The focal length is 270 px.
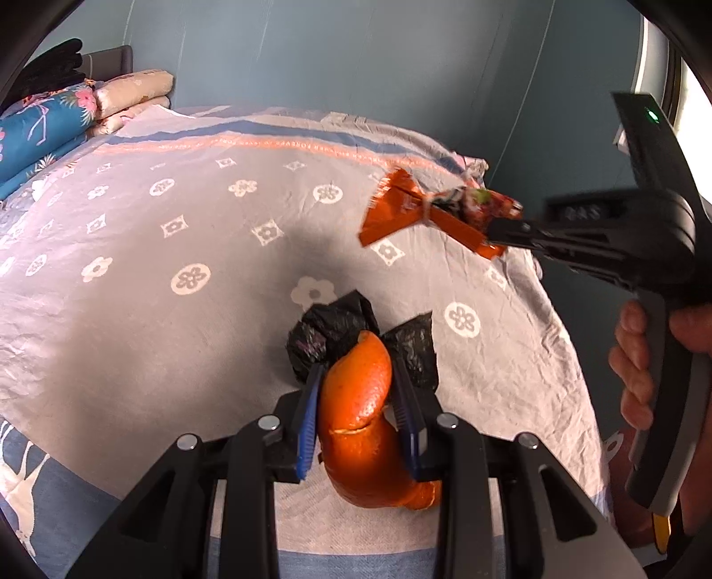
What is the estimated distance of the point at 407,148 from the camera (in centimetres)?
58.5

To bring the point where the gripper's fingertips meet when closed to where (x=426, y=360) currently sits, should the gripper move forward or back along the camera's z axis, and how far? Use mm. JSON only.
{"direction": "forward", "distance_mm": 85}

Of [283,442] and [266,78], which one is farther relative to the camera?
[266,78]

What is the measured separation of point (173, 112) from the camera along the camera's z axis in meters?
0.578

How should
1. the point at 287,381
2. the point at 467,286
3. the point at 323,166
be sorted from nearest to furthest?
the point at 287,381 < the point at 467,286 < the point at 323,166

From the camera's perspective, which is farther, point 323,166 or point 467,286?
point 323,166

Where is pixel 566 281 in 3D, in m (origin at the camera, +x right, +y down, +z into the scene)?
(0.690, -0.071, 0.705)

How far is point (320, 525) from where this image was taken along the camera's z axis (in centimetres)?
12.6

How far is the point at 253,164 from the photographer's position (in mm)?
420

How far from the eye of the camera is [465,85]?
39.60 inches

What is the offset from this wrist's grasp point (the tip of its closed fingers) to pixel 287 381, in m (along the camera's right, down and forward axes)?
(-0.051, 0.025, 0.065)

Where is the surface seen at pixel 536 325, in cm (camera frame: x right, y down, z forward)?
(23.3, 3.0, 29.8)

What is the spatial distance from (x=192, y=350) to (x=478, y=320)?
28.5 cm

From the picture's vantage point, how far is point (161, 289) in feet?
0.741

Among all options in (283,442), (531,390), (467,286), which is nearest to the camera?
(283,442)

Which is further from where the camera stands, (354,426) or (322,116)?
(322,116)

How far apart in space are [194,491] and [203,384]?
150 mm

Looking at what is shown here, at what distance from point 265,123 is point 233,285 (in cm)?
53.1

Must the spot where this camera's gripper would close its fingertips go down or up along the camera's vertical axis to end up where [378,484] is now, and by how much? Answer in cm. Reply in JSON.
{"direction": "down", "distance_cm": 2.8}

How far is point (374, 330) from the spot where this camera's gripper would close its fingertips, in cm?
8.4

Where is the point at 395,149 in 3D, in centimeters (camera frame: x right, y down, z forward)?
(9.3, -36.1, 57.1)

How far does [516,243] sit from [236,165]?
457 millimetres

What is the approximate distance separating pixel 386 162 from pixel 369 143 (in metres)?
0.097

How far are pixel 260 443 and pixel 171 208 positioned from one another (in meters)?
0.382

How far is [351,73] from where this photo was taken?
41.39 inches

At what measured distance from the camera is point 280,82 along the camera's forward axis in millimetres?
1098

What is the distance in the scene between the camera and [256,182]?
1.240 feet
